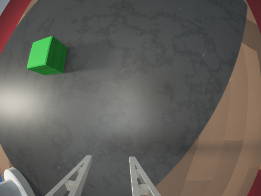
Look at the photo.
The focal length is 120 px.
Has the cube at (47, 56) got more than 7 centimeters of space between it and the camera?
1: No
2: Yes
2: Yes
What's the depth to point (66, 134)?
1: 13.1 centimeters
2: 6.8 centimeters
1: 13.1 centimeters
What depth would a depth sensor at the camera report for point (2, 157)?
1: 46.5 centimeters
2: 25.7 centimeters
3: 14.2 centimeters
3: 14.2 centimeters
Point (47, 88) and point (227, 77): which one is nearer to the camera?
1: point (47, 88)
2: point (227, 77)
2: point (227, 77)
the depth at point (166, 104)?
1: 12.4 centimeters
2: 18.5 centimeters
3: 41.7 centimeters
4: 27.8 centimeters
1: 12.4 centimeters
Between the cube at (47, 56) and point (2, 157), how far is it?
1: 3.4 centimeters
2: 6.8 centimeters
3: 27.0 centimeters
4: 13.5 centimeters
3: 27.0 centimeters
If you measured straight from point (66, 134) to point (227, 77) with a ruler, what would you get?
1: 12.3 centimeters
2: 7.2 centimeters
3: 36.2 centimeters
4: 21.1 centimeters
4: 21.1 centimeters
